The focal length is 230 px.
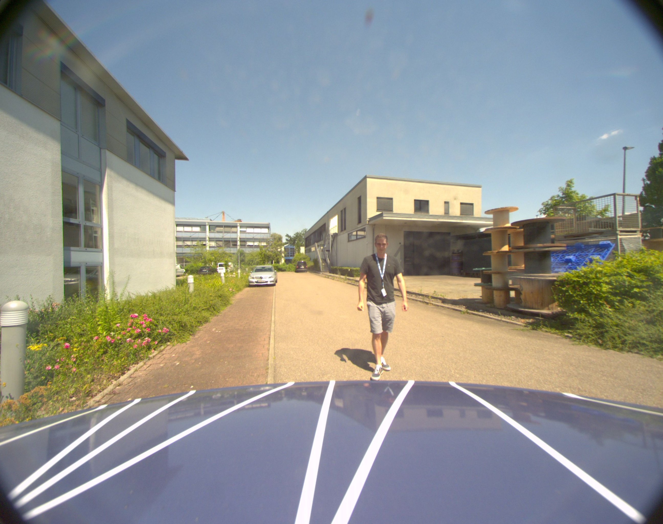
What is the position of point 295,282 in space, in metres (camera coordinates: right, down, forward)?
(-3.18, 1.52, 19.87)

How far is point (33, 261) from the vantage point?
676 centimetres

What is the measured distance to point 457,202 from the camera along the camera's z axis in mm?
22902

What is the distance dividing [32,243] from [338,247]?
25901 millimetres

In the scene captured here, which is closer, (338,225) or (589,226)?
(589,226)

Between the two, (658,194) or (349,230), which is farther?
(349,230)

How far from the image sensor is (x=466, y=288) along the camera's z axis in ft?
38.7

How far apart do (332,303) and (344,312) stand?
1969 mm

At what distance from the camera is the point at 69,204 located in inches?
359

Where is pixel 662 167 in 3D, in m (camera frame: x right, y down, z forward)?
(17.97, -5.31, 12.70)

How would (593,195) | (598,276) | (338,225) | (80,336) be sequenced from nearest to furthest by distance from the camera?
(80,336)
(598,276)
(593,195)
(338,225)

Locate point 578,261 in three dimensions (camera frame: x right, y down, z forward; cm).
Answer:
(627, -8, 595)

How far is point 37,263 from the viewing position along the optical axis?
22.5 ft

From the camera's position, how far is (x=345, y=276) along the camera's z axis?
22774mm

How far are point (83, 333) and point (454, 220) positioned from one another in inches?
857

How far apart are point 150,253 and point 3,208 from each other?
655 cm

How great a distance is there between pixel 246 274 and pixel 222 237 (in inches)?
1300

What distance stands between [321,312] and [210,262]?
37.0 m

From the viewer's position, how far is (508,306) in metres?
6.48

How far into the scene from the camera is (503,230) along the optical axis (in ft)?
20.9

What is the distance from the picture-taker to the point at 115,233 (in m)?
9.91

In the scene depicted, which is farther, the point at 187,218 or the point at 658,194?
the point at 187,218

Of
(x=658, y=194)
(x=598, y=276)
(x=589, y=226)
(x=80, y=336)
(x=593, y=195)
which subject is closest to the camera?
(x=80, y=336)
